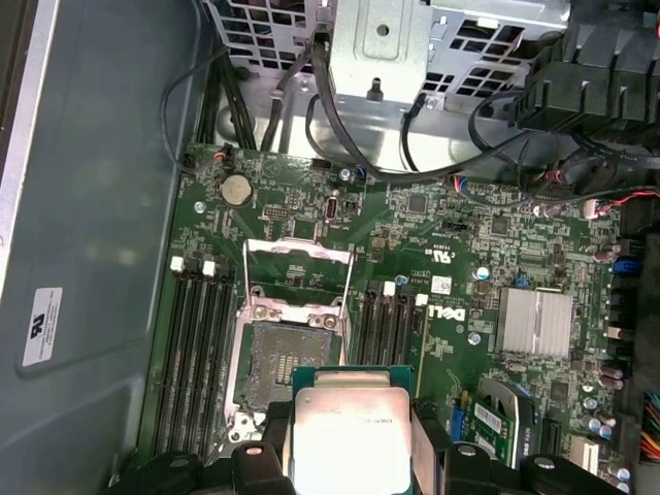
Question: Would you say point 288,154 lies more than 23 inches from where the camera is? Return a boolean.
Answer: false

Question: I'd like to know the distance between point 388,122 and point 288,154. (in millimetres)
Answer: 77

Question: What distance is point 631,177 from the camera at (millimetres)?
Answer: 273

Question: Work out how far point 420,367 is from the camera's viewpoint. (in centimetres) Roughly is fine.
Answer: 27

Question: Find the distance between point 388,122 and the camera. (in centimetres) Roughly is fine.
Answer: 30

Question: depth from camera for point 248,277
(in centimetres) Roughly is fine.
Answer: 27

